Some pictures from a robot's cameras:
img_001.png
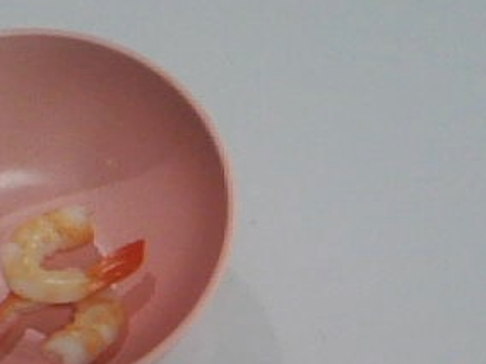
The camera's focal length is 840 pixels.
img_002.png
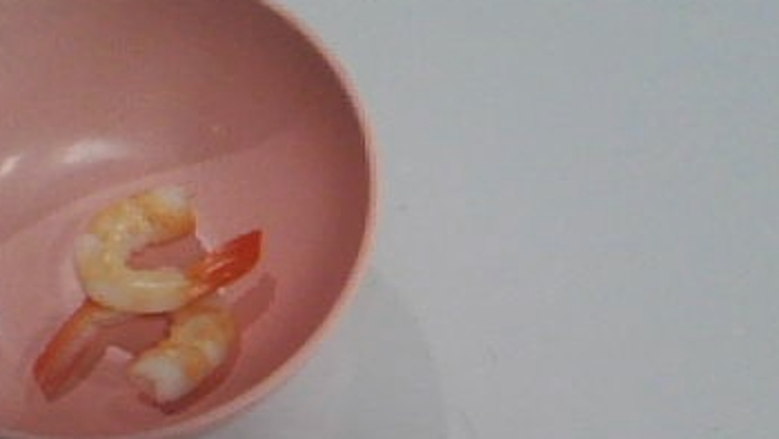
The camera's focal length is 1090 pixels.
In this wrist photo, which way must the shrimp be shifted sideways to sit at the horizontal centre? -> right
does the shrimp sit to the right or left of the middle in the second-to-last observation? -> left
